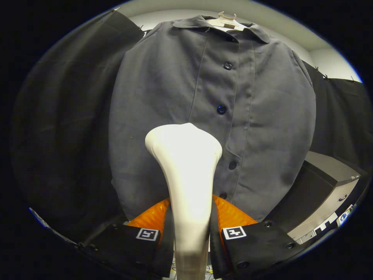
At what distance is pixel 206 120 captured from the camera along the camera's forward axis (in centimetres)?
20.6

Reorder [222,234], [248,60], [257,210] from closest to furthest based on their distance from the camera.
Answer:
1. [222,234]
2. [248,60]
3. [257,210]

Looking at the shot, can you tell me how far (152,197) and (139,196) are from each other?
2.5 cm

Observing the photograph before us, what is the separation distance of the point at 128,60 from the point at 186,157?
0.23 meters

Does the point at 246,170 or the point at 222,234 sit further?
the point at 246,170

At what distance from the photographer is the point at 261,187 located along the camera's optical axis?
209mm

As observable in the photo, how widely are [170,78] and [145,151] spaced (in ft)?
0.50

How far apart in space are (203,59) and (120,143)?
0.23 m

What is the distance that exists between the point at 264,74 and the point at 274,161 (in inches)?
8.07

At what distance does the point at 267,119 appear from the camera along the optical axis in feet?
0.65

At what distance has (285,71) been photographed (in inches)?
7.04

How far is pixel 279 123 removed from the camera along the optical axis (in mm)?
195

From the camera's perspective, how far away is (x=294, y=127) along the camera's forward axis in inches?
7.41

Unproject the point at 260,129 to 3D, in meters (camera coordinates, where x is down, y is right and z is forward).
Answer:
(-0.023, 0.133, 0.201)

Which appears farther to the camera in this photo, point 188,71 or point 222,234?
point 188,71

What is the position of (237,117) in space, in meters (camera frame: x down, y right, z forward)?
(-0.045, 0.087, 0.202)

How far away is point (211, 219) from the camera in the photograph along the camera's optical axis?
0.279ft

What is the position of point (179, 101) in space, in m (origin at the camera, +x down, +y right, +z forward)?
(-0.074, -0.013, 0.204)

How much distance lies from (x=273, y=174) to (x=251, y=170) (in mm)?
57

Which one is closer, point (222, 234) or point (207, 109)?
point (222, 234)

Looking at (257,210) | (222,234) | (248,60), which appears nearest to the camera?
(222,234)

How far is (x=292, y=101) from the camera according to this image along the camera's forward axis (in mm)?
184

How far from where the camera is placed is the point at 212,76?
0.20m
